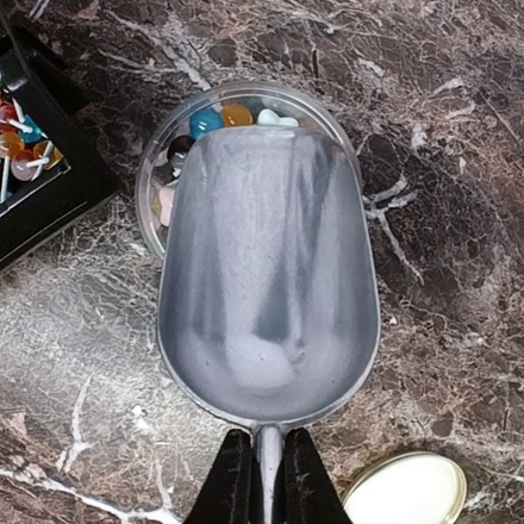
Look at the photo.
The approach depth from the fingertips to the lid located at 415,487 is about 6 cm.
